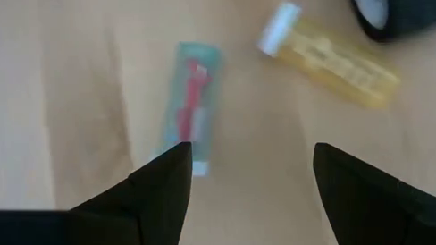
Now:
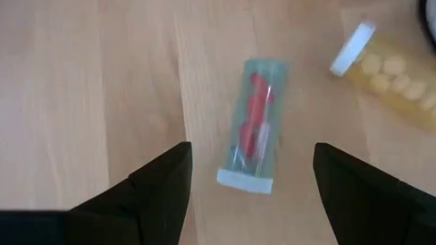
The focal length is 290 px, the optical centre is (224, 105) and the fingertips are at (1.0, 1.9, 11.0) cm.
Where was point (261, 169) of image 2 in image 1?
[198, 152]
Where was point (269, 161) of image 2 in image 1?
[205, 144]
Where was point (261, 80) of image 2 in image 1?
[196, 65]
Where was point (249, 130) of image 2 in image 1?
[186, 115]
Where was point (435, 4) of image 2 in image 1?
out of view
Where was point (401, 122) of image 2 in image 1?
[333, 98]
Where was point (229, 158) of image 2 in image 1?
[166, 143]
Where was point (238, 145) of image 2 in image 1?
[175, 130]
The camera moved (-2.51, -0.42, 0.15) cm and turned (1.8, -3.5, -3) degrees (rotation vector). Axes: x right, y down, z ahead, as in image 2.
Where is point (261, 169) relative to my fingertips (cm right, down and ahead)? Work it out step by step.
Match in image 1: (198, 152)
Lens distortion: small
Without the rotation = (198, 152) rotated by (-1.8, 3.5, 3) degrees = (213, 160)
Parallax in x = 213 - 261 = -48 px
Pixels from centre = 213 - 224 = -11 px
Depth = (focal length × move right - pixels from centre × move ahead) / parallax = (290 × (-2.51) - (-11) × 0.15) / (-48) = (-727.9 - (-1.65)) / (-48) = -726.25 / (-48) = 15.1 cm
Right of the camera = (x - centre x) × depth / focal length = (261 - 224) × 15.1 / 290 = 1.9 cm
Down from the camera = (y - centre y) × depth / focal length = (169 - 105) × 15.1 / 290 = 3.3 cm
From the fingertips = (right, down, depth) - fingertips = (1.9, 3.3, 15.1) - (1.0, 1.9, 11.0) = (0.9, 1.4, 4.1) cm
Between the fingers? no
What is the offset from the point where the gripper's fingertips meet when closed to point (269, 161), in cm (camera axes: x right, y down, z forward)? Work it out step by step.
Match in image 1: (205, 144)
Lens distortion: small
Without the rotation = (205, 144) rotated by (-1.8, 3.5, 3) degrees = (220, 153)
Parallax in x = 220 - 269 = -49 px
Pixels from centre = 220 - 224 = -4 px
Depth = (focal length × move right - pixels from centre × move ahead) / parallax = (290 × (-2.51) - (-4) × 0.15) / (-49) = (-727.9 - (-0.6)) / (-49) = -727.3 / (-49) = 14.8 cm
Right of the camera = (x - centre x) × depth / focal length = (269 - 224) × 14.8 / 290 = 2.3 cm
Down from the camera = (y - centre y) × depth / focal length = (161 - 105) × 14.8 / 290 = 2.9 cm
From the fingertips = (right, down, depth) - fingertips = (2.3, 2.9, 14.8) - (1.0, 1.9, 11.0) = (1.3, 1.0, 3.8) cm
Between the fingers? no
